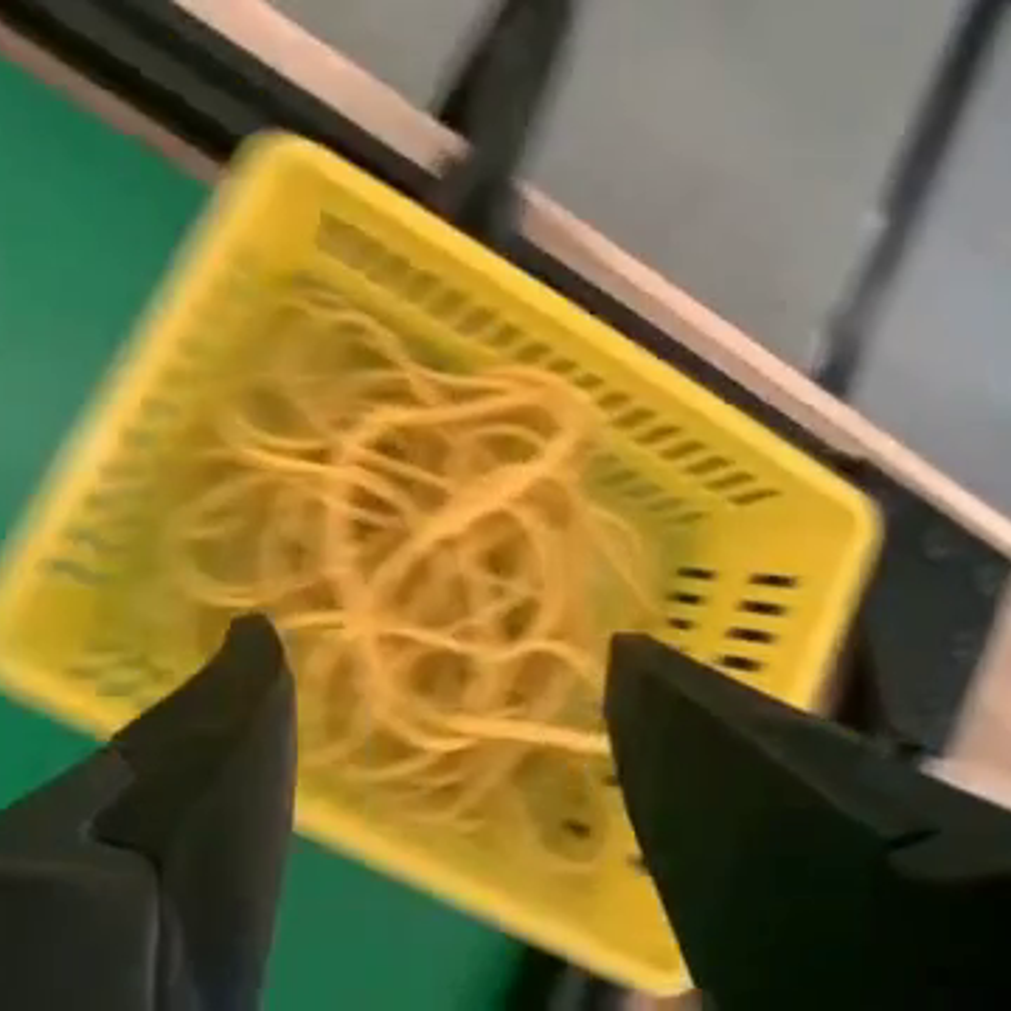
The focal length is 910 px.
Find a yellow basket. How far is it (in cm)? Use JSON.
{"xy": [113, 608], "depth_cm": 20.0}
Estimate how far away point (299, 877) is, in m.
0.215
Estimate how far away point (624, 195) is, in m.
1.199
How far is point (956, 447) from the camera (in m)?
1.289
